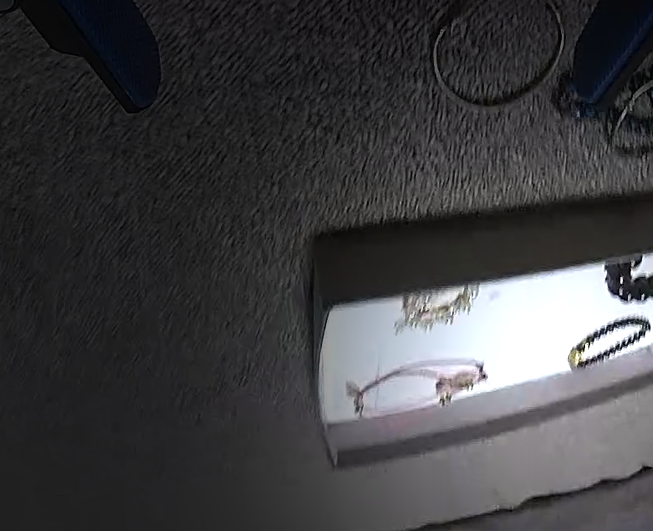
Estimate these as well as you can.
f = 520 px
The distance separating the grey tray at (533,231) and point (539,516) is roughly 0.696 metres.
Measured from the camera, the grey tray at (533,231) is 0.211 metres away.
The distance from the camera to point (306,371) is 0.296 metres.
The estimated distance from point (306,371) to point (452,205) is 0.138 metres.
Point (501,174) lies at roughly 0.200 metres from the camera.
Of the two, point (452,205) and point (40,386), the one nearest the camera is point (452,205).
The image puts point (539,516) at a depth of 0.709 metres.
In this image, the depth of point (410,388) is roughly 0.330 metres.
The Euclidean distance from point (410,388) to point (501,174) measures 0.176 metres.
